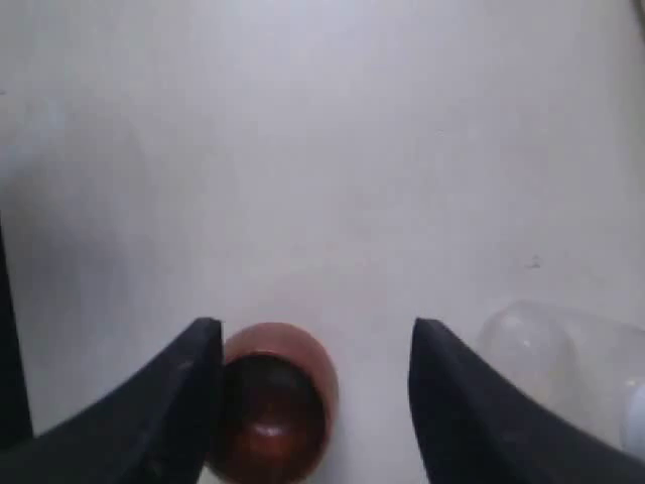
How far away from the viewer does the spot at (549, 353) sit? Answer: The depth is 305 mm.
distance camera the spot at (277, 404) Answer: Approximately 299 mm.
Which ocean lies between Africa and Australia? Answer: The Indian Ocean lies between Africa and Australia.
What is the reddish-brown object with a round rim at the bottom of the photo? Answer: It appears to be an open, cup-like container with a dark interior.
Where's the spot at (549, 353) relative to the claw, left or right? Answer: Right for the spot at (549, 353).
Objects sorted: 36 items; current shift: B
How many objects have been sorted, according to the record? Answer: According to the record, 36 items have been sorted.
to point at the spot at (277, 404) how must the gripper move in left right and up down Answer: It needs 24 mm left and 136 mm down.
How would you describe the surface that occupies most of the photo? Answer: It is a plain, pale, flat surface that is largely empty.
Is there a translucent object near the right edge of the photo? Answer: Yes, there is.
